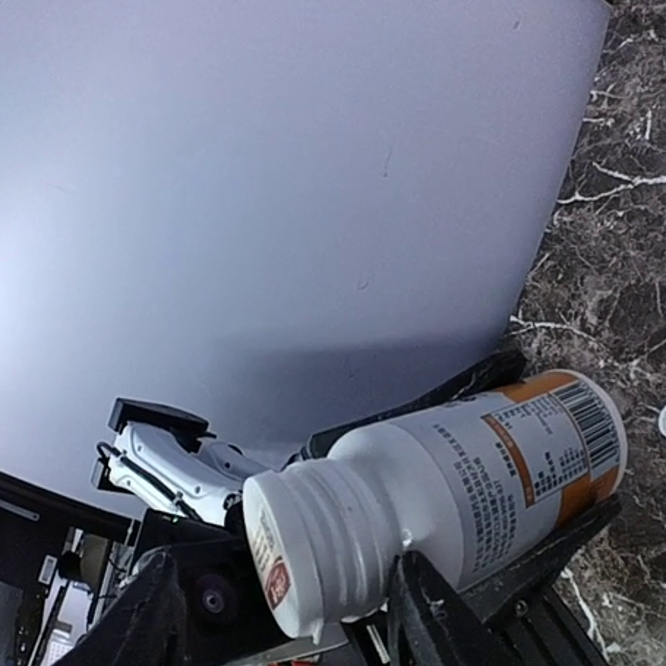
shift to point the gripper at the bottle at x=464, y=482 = 4 cm to the right, 1 cm up
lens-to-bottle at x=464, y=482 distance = 10 cm
